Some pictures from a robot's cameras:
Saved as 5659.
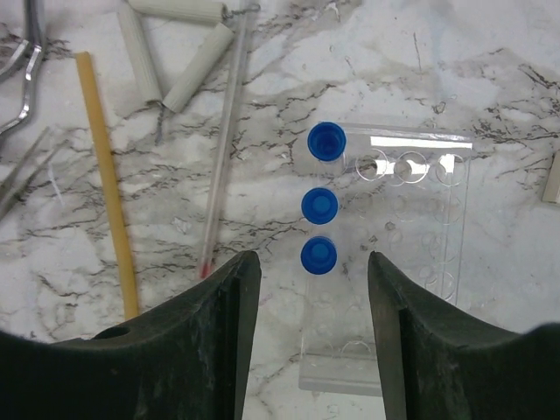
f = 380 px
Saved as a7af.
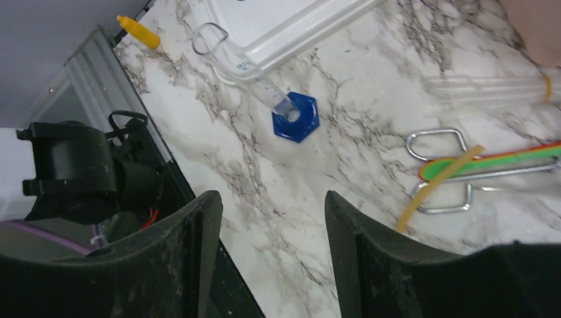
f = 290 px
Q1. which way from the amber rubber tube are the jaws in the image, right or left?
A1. left

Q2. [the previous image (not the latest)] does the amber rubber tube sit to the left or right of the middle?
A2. left

